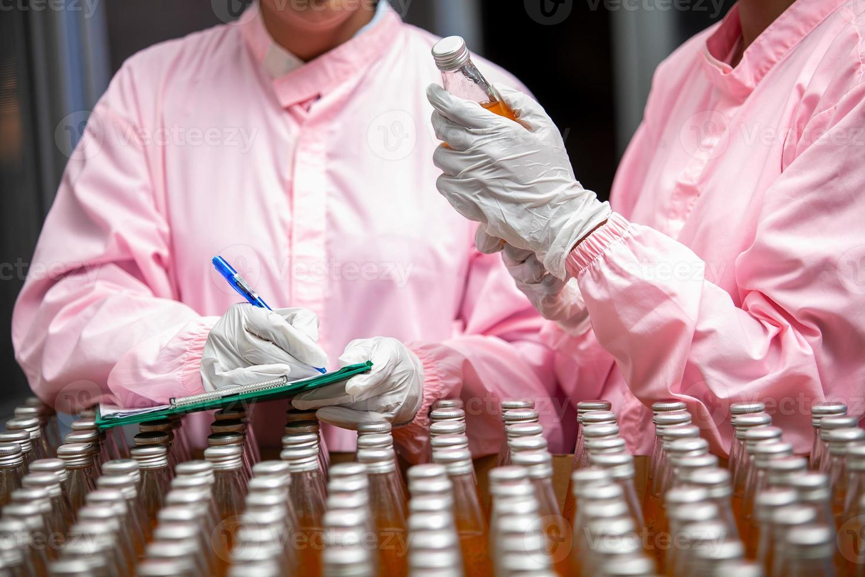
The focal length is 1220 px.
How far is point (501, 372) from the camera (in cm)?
129.4
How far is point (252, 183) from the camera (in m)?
1.368
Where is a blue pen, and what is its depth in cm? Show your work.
Pixel: (242, 287)
Edge pixels: (213, 257), (324, 372)
Apparent size = sqrt((324 - 213)^2 + (372 - 257)^2) = 160 px
True size ≈ 15.3 cm
Distance from the camera = focal length * true size / apparent size = 1220 * 15.3 / 160 = 116.7 cm
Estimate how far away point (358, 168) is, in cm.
137.6
